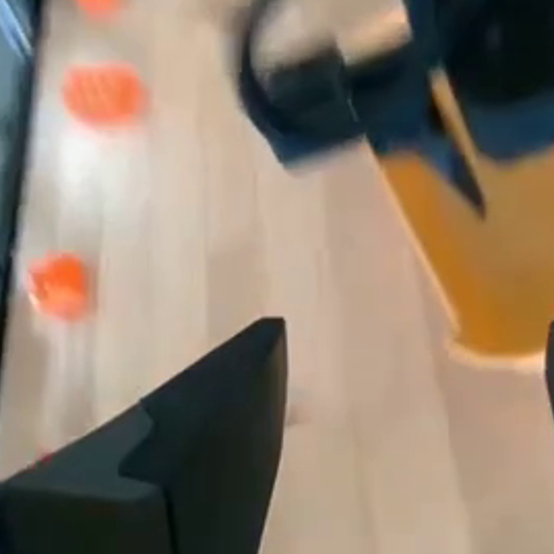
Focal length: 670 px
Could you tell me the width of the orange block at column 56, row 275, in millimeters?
around 42 millimeters
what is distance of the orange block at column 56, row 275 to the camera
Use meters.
around 0.492 meters
